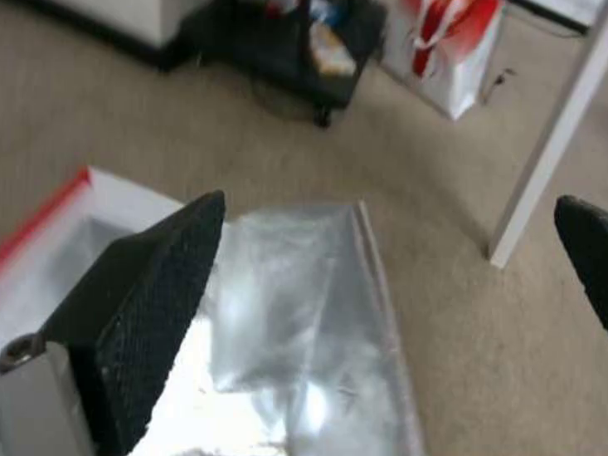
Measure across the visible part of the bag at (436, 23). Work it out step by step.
True size ≈ 29.0 cm
Endpoints: (394, 7), (493, 44)
Apparent size = √((493 - 394)² + (44 - 7)²) = 106 px
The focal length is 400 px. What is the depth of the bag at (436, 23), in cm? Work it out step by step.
Distance = focal length × true size / apparent size = 400 × 29.0 / 106 = 109.4 cm
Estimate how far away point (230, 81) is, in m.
0.939
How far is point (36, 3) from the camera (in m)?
0.882
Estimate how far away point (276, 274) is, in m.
0.286
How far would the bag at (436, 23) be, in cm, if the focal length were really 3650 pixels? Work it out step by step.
Distance = focal length × true size / apparent size = 3650 × 29.0 / 106 = 998.6 cm
